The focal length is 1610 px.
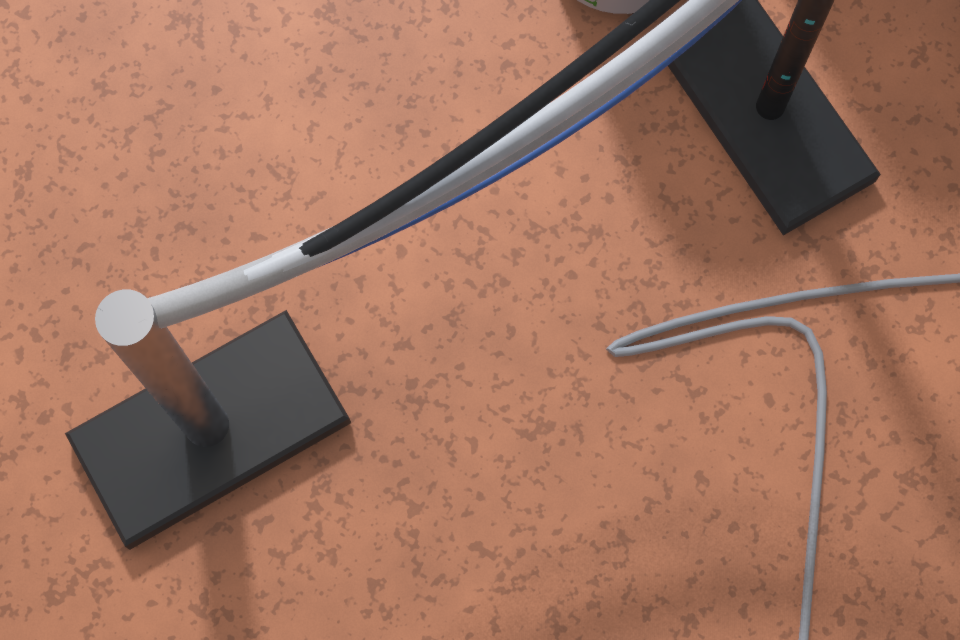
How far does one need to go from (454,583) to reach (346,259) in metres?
0.17

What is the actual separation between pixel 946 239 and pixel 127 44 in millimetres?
424

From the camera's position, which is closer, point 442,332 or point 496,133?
point 496,133

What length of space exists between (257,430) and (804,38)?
30.6 centimetres

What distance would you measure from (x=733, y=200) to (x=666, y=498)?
0.505 feet

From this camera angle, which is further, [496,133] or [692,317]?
[692,317]

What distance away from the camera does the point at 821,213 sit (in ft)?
2.61

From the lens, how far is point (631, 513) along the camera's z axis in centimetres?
75.6

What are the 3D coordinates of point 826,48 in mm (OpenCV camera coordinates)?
(177, -139, 822)

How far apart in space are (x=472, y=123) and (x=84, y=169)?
195 mm

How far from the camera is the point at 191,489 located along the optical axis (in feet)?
2.44

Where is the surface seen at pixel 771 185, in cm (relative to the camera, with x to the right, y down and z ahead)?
(14.2, -6.6, 78.5)

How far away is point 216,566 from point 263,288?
190mm

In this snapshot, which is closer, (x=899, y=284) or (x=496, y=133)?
(x=496, y=133)

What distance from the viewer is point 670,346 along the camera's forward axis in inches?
30.54

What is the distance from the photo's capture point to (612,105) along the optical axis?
66.0 cm

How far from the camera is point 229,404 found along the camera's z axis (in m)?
0.76

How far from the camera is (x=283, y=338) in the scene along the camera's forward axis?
764mm

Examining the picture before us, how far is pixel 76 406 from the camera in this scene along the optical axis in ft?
2.53

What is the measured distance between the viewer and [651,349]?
2.540 feet

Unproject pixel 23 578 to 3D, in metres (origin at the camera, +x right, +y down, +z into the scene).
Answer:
(-0.212, 0.120, 0.748)
